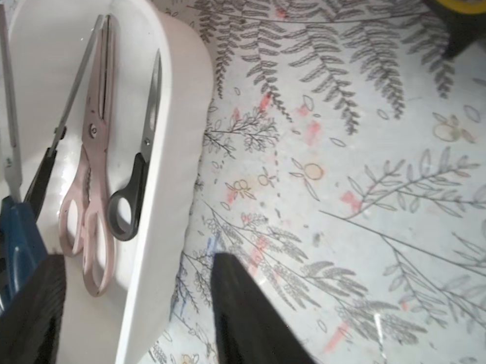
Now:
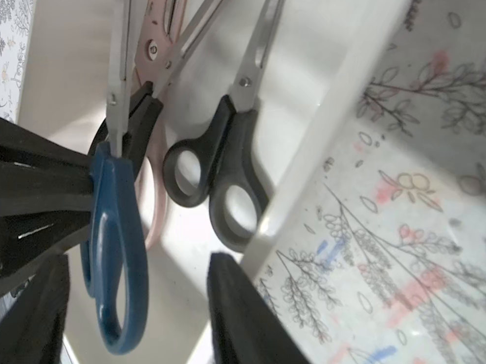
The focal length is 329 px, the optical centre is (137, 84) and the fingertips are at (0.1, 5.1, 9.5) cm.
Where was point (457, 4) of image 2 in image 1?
[236, 82]
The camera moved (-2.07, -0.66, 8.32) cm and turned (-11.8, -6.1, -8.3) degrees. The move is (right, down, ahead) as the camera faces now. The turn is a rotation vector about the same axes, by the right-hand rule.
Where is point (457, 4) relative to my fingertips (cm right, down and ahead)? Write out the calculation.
Match in image 1: (236, 82)
Lens distortion: small
Corrected for the turn = (236, 82) rotated by (11.8, 6.1, 8.3) degrees = (282, 30)
Parallax in x = 282 − 457 = -175 px
Pixels from centre = 282 − 137 = 145 px
Depth = (focal length × move right − pixels from centre × move ahead) ÷ parallax = (329 × (-2.07) − 145 × 8.32) ÷ (-175) = (-681.03 − 1206.4) ÷ (-175) = -1887.43 ÷ (-175) = 10.8 cm
Right of the camera = (x − centre x) × depth ÷ focal length = (457 − 137) × 10.8 ÷ 329 = 10.5 cm
Down from the camera = (y − centre y) × depth ÷ focal length = (4 − 84) × 10.8 ÷ 329 = -2.6 cm
From the fingertips = (right, down, depth) − fingertips = (10.5, -2.6, 10.8) − (0.1, 5.1, 9.5) = (10.4, -7.7, 1.3) cm
If I closed now, would that point be between the fingertips? no
